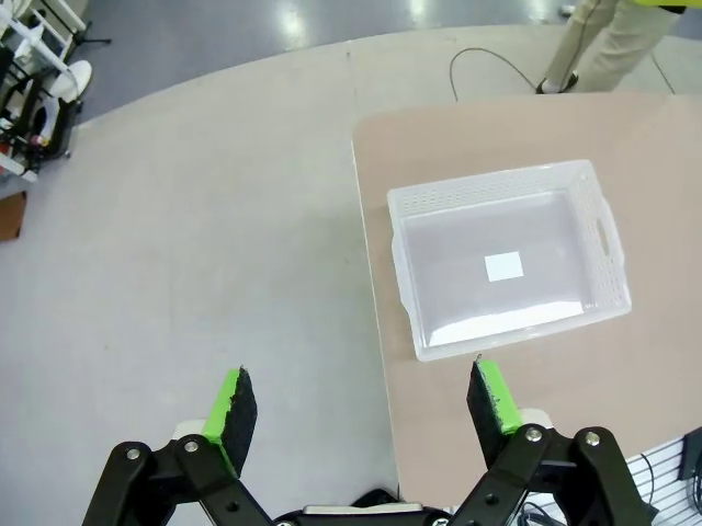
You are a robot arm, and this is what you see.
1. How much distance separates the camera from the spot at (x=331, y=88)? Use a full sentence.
The z-distance from the camera to the spot at (x=331, y=88) is 1.63 metres.
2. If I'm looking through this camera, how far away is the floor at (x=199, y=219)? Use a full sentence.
The estimated depth of the floor at (x=199, y=219) from the camera is 1.59 metres.
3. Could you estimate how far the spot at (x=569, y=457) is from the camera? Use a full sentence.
In camera coordinates, the spot at (x=569, y=457) has a depth of 0.11 metres.
